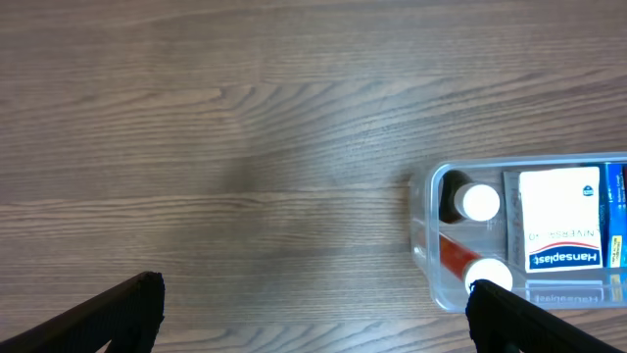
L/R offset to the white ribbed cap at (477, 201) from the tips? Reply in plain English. The horizontal offset in the image from the tool tip to the white ribbed cap at (477, 201) is 131 mm right.
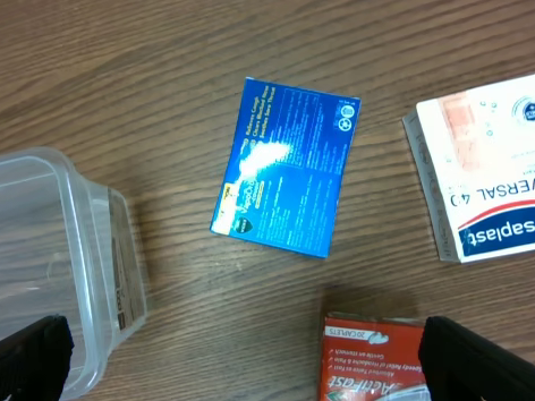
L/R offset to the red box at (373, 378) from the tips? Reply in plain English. The horizontal offset in the image from the tool tip to the red box at (373, 378) is 83 mm right.
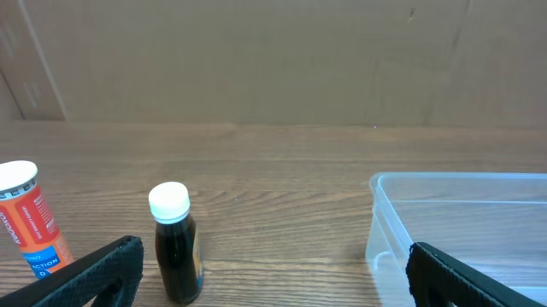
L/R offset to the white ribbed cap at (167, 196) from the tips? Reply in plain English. The horizontal offset in the image from the tool tip to the white ribbed cap at (167, 196) is 83 mm left.
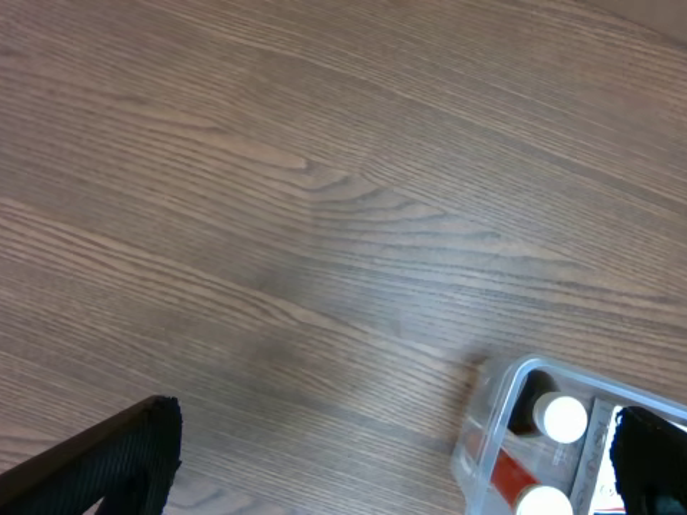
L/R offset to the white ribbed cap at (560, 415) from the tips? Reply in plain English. The horizontal offset in the image from the tool tip to the white ribbed cap at (560, 415) is 107 mm right.
